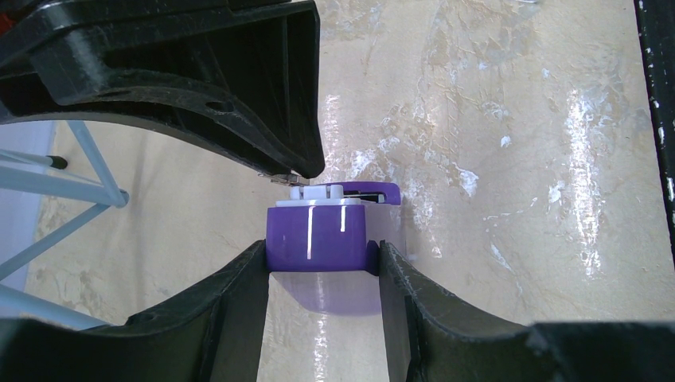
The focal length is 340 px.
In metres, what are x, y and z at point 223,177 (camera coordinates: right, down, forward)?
(-0.136, -0.018, 0.387)

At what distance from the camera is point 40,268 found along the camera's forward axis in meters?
0.451

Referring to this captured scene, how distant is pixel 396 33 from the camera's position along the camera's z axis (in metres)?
0.354

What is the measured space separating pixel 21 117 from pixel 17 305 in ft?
0.911

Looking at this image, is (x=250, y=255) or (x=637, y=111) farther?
(x=637, y=111)

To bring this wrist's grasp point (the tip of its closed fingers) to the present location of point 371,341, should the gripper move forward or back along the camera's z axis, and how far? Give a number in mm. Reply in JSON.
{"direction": "forward", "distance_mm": 158}

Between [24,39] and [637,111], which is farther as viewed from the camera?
[637,111]

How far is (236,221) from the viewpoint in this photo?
371mm

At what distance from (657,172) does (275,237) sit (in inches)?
11.96

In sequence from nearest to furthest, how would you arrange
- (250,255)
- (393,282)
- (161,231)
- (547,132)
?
(393,282) → (250,255) → (547,132) → (161,231)

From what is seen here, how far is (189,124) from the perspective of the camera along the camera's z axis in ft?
0.451

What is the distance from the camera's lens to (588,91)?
0.288m

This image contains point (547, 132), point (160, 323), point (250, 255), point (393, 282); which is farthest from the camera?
point (547, 132)

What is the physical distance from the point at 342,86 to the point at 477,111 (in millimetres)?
139

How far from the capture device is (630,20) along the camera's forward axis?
0.945 feet

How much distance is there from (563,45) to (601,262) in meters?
0.189

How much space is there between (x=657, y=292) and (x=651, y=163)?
3.87 inches

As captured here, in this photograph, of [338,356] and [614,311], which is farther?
[338,356]

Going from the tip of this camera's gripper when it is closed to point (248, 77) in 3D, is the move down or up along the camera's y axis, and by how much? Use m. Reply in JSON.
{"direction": "up", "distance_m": 0.069}

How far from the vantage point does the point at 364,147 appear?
34.2cm

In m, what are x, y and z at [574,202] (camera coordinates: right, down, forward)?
(0.189, 0.007, 0.277)

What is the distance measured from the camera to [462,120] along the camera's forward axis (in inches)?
12.47

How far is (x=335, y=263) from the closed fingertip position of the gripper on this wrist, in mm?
26

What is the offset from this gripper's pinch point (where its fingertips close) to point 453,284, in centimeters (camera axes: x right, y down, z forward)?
(10.3, 5.4, 14.6)

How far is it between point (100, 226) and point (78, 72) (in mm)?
441

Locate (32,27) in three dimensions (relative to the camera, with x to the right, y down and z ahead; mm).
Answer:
(-66, -35, 72)

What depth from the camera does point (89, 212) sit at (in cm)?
36.5
